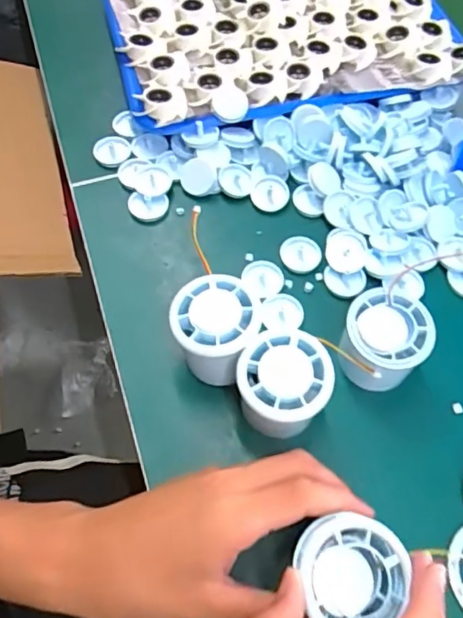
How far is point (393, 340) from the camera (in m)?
0.343
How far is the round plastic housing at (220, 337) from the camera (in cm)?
36.5
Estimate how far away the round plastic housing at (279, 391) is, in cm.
35.1
